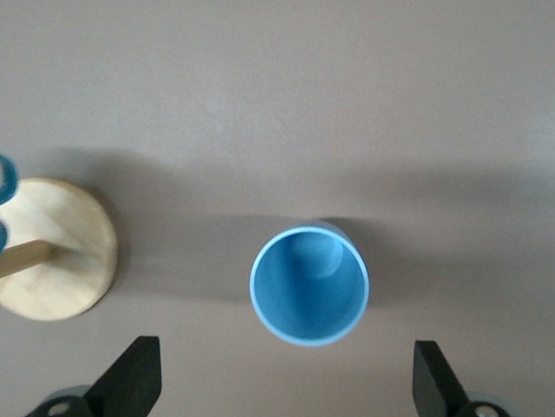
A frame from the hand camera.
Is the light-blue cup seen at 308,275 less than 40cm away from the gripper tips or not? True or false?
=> true
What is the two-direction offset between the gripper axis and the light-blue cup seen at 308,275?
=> right 0.3cm / down 2.2cm
